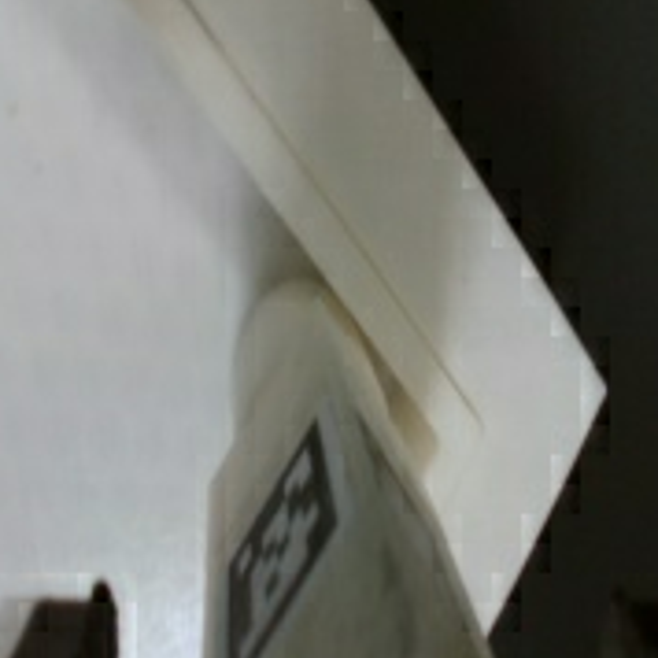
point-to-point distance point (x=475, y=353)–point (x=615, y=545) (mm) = 79
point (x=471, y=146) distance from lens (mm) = 143
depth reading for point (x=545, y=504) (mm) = 129
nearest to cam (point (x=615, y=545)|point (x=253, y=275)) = point (x=253, y=275)
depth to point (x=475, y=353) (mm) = 121
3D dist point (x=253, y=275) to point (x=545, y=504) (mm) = 72
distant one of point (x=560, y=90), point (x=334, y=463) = point (x=560, y=90)
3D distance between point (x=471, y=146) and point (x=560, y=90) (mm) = 23
